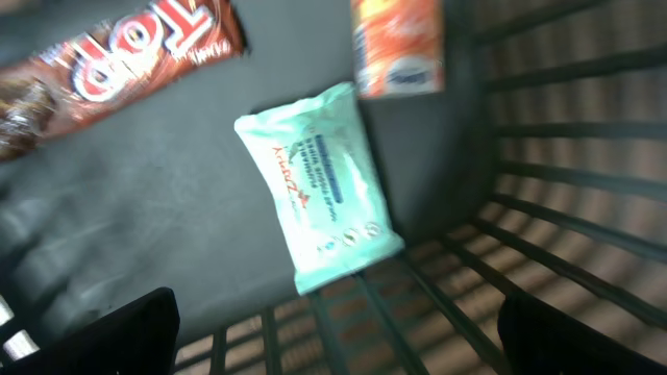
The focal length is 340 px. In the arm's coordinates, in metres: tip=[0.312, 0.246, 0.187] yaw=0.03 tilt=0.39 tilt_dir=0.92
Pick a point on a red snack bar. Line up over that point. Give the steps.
Red snack bar: pixel (100, 71)
Spot straight below the gripper: (282, 205)
Error right in the picture ~ -0.106 m
Error up in the picture ~ 0.083 m
Picture right, in the arm's axes = (cos(yaw), sin(yaw)) = (cos(0.03), sin(0.03)) = (1.000, 0.030)
Picture up, in the arm's axes = (-sin(yaw), cos(yaw)) = (-0.030, 1.000)
Move = error right * picture right + error up * picture up = -0.106 * (1.000, 0.030) + 0.083 * (-0.030, 1.000) = (-0.108, 0.080) m
Target = tip + move = (0.312, 0.246) + (-0.108, 0.080) = (0.204, 0.326) m
Length of the move = sqrt((-0.108)**2 + 0.080**2) = 0.134 m
Lined up before the move (within 0.02 m)? 0.134 >= 0.02, so no
